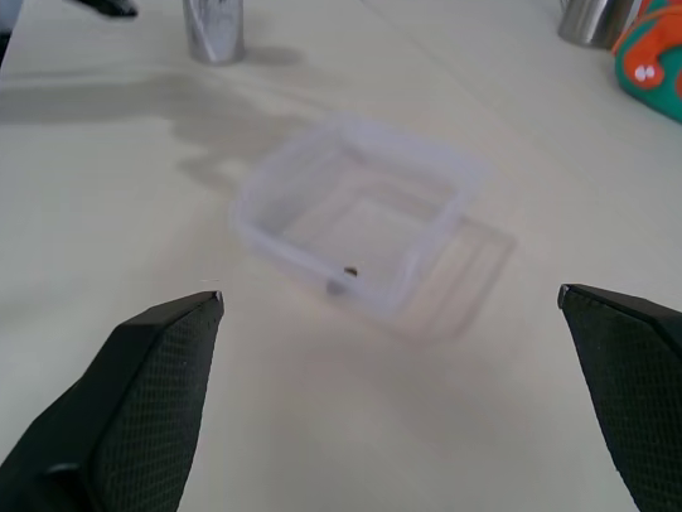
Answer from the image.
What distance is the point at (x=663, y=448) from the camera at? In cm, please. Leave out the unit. 6.9
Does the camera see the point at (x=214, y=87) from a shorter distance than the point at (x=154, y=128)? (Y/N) N
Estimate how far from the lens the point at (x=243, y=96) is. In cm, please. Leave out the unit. 44.7
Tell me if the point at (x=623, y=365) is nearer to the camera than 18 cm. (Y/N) Y
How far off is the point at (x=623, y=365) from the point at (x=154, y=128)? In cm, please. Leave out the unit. 38.5
